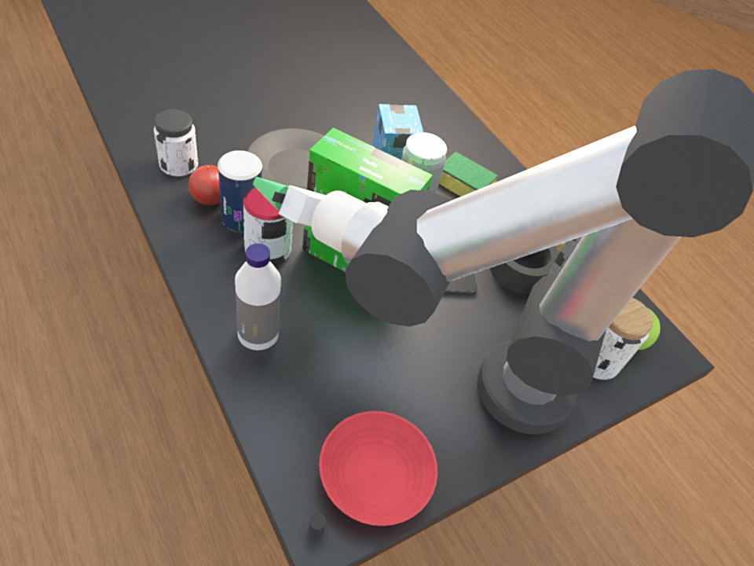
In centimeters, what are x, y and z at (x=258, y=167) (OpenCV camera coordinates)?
(-18.1, -17.5, 97.2)

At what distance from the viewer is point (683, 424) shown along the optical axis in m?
1.687

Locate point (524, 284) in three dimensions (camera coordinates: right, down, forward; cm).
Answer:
(23.8, 0.2, 103.2)

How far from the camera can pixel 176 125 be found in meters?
1.041

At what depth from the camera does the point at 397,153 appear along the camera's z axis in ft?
3.632

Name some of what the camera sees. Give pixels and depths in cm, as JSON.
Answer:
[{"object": "can", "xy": [236, 185], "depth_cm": 96.5}, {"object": "jar", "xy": [175, 142], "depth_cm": 104.6}]

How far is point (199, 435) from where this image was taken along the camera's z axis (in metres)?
1.481

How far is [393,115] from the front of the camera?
1.102m

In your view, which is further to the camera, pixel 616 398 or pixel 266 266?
pixel 616 398

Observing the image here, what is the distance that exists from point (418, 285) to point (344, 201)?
0.162 meters

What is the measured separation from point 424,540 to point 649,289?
3.570 feet

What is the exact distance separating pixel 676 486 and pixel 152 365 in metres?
1.326

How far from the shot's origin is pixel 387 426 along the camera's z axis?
2.775ft

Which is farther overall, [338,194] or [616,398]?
[616,398]

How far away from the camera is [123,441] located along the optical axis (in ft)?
4.749

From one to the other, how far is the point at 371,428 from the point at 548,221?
0.383 metres

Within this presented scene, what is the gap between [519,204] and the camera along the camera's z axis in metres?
0.621

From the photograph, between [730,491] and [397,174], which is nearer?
[397,174]
